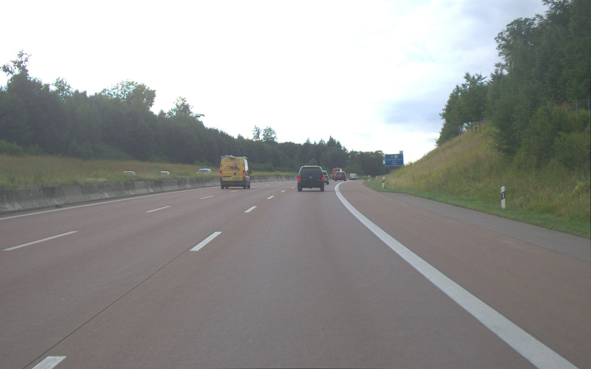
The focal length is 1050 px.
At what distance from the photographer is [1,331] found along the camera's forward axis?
32.5 ft

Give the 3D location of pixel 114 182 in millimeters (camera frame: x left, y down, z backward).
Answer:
(9176, 87, -54150)

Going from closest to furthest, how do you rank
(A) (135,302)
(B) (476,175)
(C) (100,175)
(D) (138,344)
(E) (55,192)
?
(D) (138,344) → (A) (135,302) → (E) (55,192) → (C) (100,175) → (B) (476,175)

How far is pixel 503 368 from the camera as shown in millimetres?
8088

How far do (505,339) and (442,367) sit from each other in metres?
1.60

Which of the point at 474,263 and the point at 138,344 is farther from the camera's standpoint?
the point at 474,263

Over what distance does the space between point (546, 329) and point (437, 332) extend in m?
1.08

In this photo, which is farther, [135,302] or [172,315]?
[135,302]

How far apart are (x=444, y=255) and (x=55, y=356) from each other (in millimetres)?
11206

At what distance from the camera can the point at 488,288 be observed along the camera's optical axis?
1356 centimetres

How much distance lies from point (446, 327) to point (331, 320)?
119 cm

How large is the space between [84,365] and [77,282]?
19.8 feet

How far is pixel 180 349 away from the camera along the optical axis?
8.87 meters

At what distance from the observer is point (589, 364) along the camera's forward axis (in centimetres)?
826

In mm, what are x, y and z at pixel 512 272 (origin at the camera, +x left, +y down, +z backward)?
(-3244, 1348, -15607)

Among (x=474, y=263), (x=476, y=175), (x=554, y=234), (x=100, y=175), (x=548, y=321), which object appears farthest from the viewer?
(x=476, y=175)

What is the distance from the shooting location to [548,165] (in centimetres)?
5269

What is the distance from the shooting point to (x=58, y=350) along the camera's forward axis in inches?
348

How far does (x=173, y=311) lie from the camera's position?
1122cm

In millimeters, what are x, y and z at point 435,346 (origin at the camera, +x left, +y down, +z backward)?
(-1226, 1423, -9087)

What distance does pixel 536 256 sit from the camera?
18409 mm

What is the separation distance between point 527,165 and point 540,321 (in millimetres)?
47862
